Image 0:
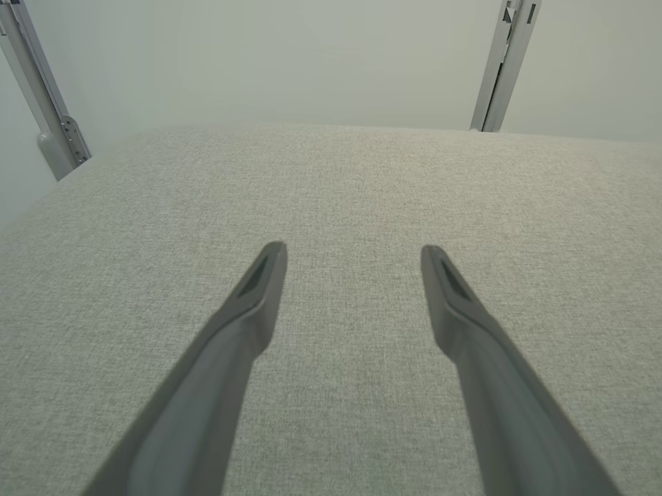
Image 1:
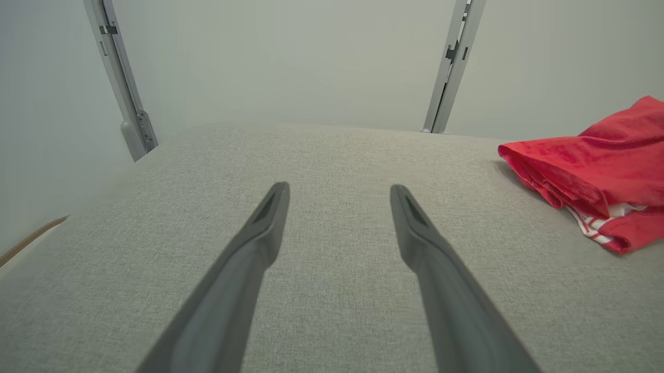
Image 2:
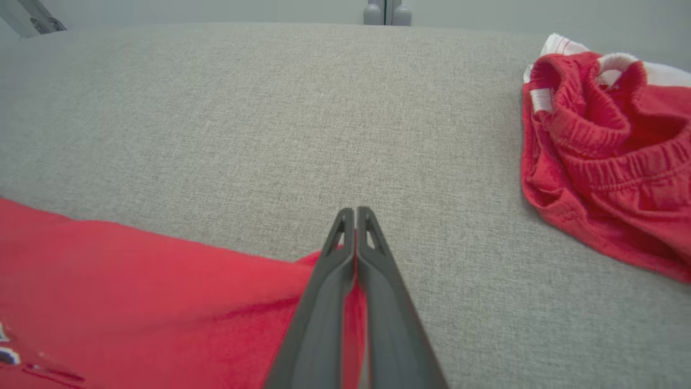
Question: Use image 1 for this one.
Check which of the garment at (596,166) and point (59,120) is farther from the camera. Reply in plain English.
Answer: Farther: point (59,120)

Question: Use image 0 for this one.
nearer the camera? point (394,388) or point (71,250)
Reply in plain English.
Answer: Point (394,388), I think.

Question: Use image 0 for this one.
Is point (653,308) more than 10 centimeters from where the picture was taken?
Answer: Yes.

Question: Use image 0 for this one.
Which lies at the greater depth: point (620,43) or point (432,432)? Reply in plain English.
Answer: Point (620,43) is the more distant one.

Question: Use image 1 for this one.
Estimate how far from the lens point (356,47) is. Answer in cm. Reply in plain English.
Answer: Point (356,47) sits about 75.2 centimeters away.

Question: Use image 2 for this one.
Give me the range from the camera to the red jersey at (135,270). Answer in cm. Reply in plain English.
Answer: That's 14.5 centimeters.

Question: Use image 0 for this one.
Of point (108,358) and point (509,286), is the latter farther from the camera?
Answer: Yes.

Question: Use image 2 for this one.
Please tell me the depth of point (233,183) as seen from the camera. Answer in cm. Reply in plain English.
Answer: I'd say 18.9 centimeters.

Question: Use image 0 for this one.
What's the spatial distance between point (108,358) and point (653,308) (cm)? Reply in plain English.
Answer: Approximately 33.5 centimeters.

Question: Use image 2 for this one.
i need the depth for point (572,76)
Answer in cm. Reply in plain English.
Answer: Approximately 16.1 centimeters.

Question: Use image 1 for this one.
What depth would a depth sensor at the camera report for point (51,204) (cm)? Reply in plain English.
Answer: The camera is 53.5 centimeters from point (51,204).

